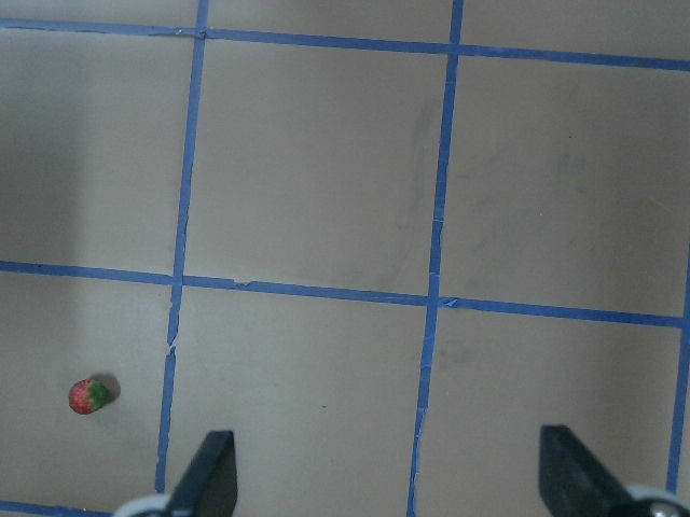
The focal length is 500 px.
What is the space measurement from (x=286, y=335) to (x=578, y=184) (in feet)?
1.01

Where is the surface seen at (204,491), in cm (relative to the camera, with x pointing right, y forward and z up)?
(-3.3, 11.5, -5.3)

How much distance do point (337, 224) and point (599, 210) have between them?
0.24 metres

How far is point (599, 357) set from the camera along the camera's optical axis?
0.47 meters

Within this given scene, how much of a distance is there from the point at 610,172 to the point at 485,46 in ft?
0.54

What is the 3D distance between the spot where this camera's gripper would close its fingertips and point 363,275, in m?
0.32

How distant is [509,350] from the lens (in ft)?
1.54

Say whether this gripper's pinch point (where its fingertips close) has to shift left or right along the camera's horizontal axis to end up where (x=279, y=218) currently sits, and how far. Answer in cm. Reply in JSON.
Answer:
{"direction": "left", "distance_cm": 7.6}

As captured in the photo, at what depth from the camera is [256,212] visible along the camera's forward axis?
47.7 cm

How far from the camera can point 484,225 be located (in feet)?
1.54

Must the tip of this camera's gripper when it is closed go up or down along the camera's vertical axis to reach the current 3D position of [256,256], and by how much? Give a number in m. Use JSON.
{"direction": "up", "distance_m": 0.061}

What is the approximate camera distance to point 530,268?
0.47m

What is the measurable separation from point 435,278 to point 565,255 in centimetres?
12.3

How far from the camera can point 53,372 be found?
485 mm

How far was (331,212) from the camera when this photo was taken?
1.557 ft

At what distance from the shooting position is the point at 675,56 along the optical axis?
46.1 centimetres

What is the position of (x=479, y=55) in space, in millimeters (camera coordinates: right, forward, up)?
(124, 468, 192)

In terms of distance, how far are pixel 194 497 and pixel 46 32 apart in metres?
0.53

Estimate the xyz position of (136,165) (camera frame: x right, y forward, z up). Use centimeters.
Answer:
(-20.2, 48.1, 9.1)

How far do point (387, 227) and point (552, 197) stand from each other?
0.511 ft

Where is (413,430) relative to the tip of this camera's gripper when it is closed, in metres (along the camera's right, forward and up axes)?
(0.051, 0.312, -0.103)

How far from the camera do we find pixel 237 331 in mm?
479
